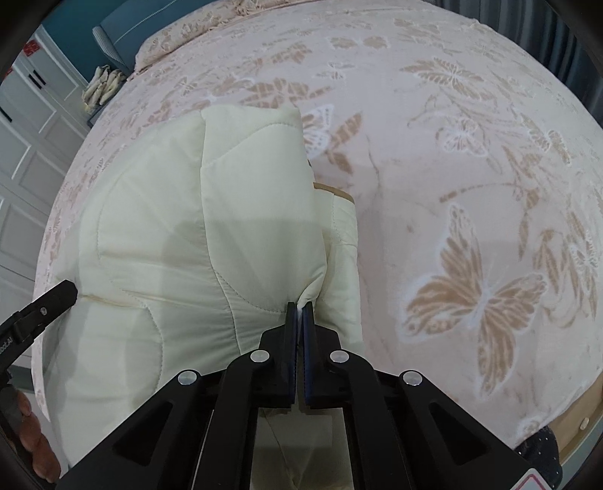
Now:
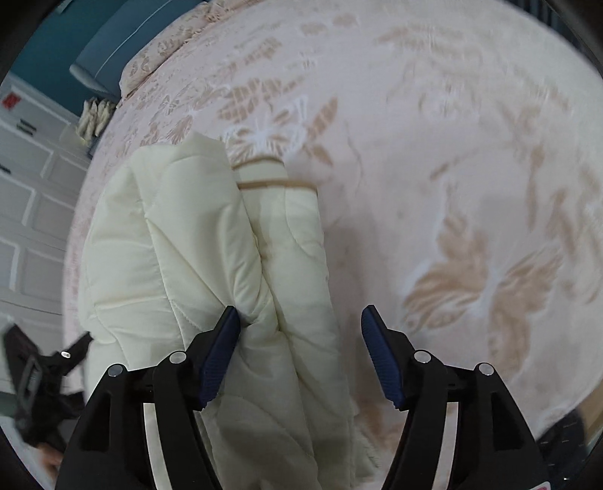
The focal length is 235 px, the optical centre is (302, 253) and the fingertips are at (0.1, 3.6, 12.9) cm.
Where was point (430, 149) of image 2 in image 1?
[442, 176]
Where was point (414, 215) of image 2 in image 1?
[422, 230]
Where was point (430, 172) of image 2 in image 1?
[440, 196]
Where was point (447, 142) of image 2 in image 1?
[457, 172]
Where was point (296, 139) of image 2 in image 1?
[318, 143]
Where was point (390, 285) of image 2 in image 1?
[395, 291]
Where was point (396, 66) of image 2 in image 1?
[419, 96]
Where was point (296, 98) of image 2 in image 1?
[322, 105]
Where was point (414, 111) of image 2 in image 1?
[431, 139]
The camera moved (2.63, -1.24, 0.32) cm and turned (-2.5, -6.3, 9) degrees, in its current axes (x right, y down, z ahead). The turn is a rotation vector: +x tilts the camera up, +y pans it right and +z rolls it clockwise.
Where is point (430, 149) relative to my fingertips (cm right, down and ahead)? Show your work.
Same point in image 1: (442, 176)
Lens distortion: too large to triangulate
Depth ≈ 14.5 cm
Right of the camera ≈ 9.6 cm
Down from the camera ≈ -7.8 cm
Offset = (right, down, depth) - fingertips = (9.6, -7.8, 14.5) - (0.1, 3.6, 12.9) = (9.5, -11.4, 1.6) cm
Between the fingers? no
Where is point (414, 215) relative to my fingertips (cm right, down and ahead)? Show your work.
Same point in image 1: (422, 230)
Lens distortion: too large to triangulate
Depth ≈ 14.0 cm
Right of the camera ≈ 7.3 cm
Down from the camera ≈ -2.5 cm
Offset = (right, down, depth) - fingertips = (7.3, -2.5, 14.0) - (0.1, 3.6, 12.9) = (7.2, -6.1, 1.1) cm
Between the fingers? no
